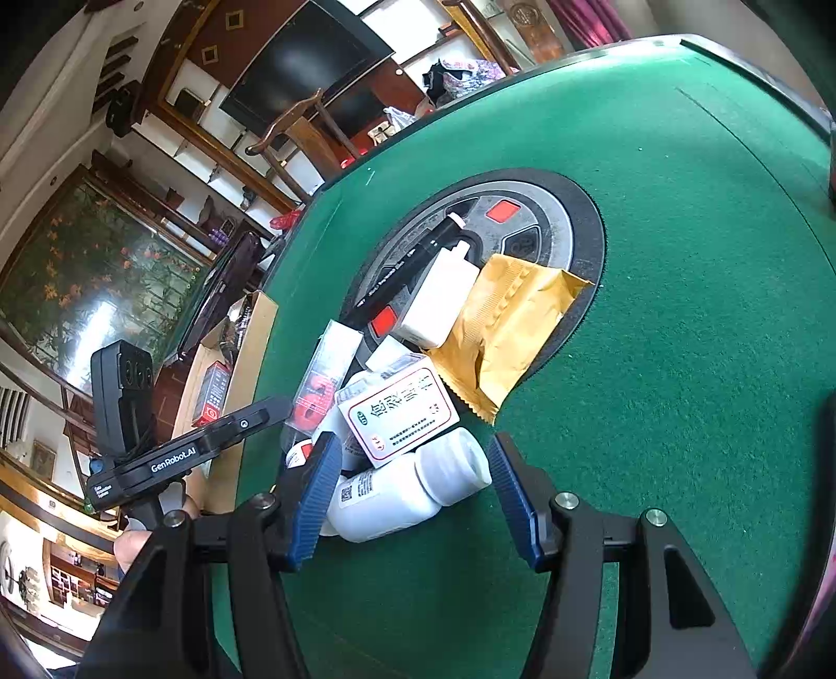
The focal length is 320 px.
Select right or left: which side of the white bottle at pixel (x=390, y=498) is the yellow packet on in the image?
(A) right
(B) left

(A) right

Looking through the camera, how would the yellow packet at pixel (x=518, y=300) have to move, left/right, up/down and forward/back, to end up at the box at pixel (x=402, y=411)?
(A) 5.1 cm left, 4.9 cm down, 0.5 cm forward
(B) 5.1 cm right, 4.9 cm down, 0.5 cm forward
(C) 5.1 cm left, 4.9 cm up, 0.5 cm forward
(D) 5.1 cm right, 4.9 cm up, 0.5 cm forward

(A) 5.1 cm left, 4.9 cm down, 0.5 cm forward

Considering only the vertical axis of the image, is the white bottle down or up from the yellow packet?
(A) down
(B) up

(A) down

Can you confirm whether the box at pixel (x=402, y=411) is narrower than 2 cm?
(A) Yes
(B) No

(B) No

